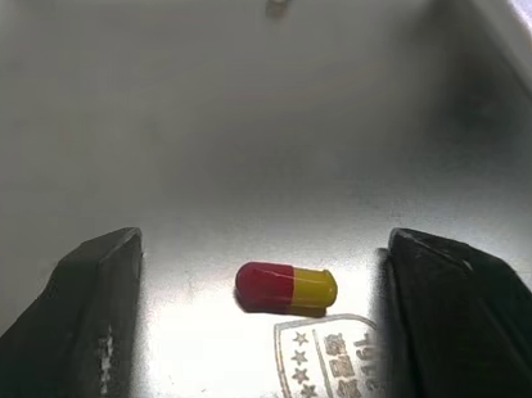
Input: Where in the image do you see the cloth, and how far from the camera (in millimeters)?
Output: I can't spot any cloth.
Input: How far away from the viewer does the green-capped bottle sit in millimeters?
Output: This photo doesn't show any green-capped bottle.
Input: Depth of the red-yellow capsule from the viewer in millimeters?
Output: ~97 millimeters
